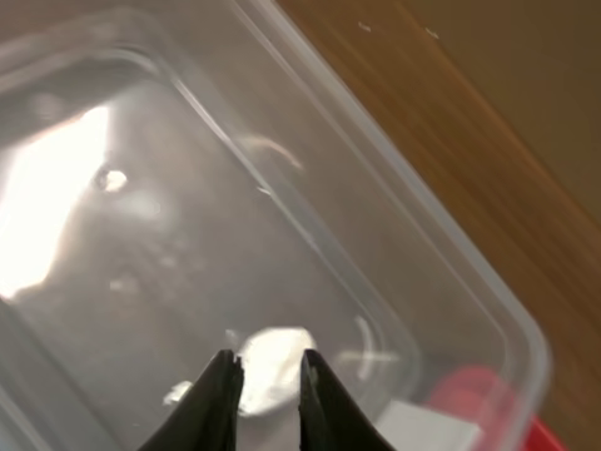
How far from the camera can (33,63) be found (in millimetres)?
237

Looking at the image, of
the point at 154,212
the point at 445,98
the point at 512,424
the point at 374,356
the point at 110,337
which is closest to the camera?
the point at 512,424

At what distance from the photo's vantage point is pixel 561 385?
339 mm

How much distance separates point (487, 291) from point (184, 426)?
0.595 feet

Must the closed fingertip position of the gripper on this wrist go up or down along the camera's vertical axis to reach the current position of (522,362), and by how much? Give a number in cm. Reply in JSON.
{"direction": "down", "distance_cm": 3.0}

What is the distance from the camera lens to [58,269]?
214mm

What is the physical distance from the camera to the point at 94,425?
7.75 inches

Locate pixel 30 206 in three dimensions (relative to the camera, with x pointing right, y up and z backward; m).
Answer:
(-0.153, 0.011, -0.217)

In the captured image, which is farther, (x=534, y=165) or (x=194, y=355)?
(x=534, y=165)

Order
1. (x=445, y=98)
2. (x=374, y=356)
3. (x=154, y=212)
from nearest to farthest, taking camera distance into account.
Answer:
(x=154, y=212), (x=374, y=356), (x=445, y=98)

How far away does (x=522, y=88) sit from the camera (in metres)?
0.379

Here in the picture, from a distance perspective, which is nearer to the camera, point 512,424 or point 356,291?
point 512,424

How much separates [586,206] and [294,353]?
1.166 feet

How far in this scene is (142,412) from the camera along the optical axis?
0.689 ft

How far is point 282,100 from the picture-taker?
234 mm

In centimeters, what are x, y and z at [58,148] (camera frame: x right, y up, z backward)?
(-14.6, 4.6, -23.3)

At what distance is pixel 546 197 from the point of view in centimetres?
40.1

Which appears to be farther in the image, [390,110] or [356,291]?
[390,110]

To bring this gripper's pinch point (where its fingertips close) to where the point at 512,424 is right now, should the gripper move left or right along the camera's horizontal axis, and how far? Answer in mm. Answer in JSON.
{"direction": "right", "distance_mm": 99}

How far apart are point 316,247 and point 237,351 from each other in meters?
0.088

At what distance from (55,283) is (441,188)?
29.5 cm

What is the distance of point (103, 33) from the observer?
0.260 m

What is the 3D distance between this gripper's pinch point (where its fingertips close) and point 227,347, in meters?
0.154

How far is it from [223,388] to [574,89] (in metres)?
0.397

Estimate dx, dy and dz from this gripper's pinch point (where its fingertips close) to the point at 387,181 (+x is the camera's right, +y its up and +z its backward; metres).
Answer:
(0.052, 0.057, -0.116)

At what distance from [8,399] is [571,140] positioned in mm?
461

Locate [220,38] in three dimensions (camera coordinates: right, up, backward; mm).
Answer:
(-48, 112, -240)
